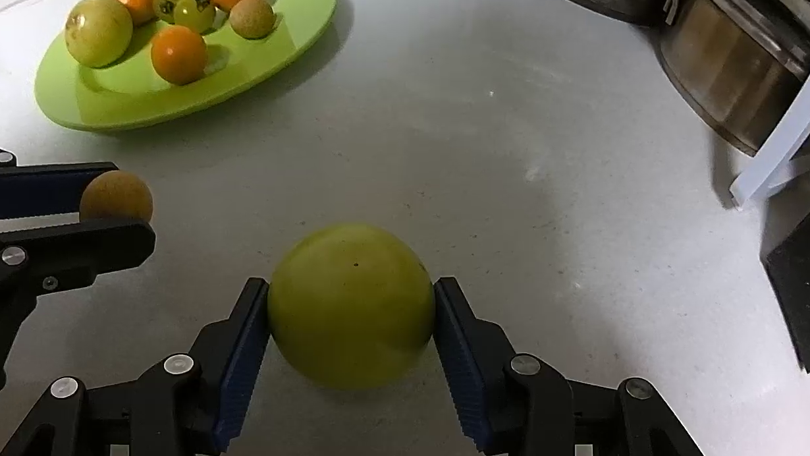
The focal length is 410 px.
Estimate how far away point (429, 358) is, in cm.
13.0
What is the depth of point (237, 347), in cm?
8.5
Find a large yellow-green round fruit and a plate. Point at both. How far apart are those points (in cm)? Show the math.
Large yellow-green round fruit: pixel (352, 308), depth ≈ 9.3 cm
Plate: pixel (299, 41), depth ≈ 21.2 cm
Gap in the image plane ≈ 10.9 cm
Depth gap = 21.2 - 9.3 = 11.9 cm
Straight-line distance = sqrt(gap in the image plane^2 + depth gap^2) = sqrt(10.9^2 + 11.9^2) = 16.1 cm
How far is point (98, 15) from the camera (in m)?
0.205
